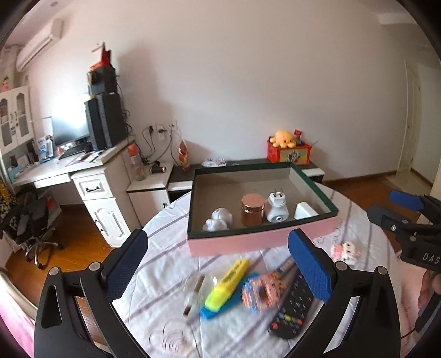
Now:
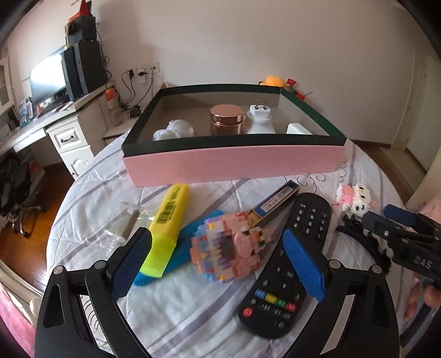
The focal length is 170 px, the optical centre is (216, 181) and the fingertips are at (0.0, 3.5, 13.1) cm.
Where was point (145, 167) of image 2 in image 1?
[203, 246]
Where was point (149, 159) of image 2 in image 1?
[205, 241]
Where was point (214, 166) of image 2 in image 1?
[248, 243]
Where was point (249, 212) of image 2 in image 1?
[273, 272]
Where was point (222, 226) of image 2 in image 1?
[260, 282]
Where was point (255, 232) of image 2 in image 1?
[277, 283]
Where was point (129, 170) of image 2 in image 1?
[190, 248]
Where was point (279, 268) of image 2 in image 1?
[291, 301]
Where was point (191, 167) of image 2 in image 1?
[233, 244]
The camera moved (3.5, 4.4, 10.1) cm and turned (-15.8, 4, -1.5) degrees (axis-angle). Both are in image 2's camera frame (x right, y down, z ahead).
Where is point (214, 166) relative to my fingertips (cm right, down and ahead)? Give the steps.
In image 1: (248, 243)
Lens distortion: too large to triangulate
Depth by eye ≈ 18.1 cm
Right of the camera = (x - centre x) × depth / focal length = (214 - 216) × 18.1 / 170 = -0.2 cm
Down from the camera = (y - centre y) × depth / focal length = (166 - 181) × 18.1 / 170 = -1.6 cm
From the fingertips = (right, down, depth) - fingertips = (-0.2, -1.6, 18.1) - (0.0, 3.5, 13.1) = (-0.2, -5.1, 5.0) cm
Between the fingers? no
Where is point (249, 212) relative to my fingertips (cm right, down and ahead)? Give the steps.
In image 1: (273, 272)
Lens distortion: too large to triangulate
Depth by eye ≈ 14.7 cm
Right of the camera = (x - centre x) × depth / focal length = (249 - 216) × 14.7 / 170 = 2.9 cm
Down from the camera = (y - centre y) × depth / focal length = (212 - 181) × 14.7 / 170 = 2.7 cm
From the fingertips = (right, down, depth) - fingertips = (2.9, 2.7, 14.7) - (0.0, 3.5, 13.1) = (2.9, -0.8, 1.6) cm
Between the fingers? no
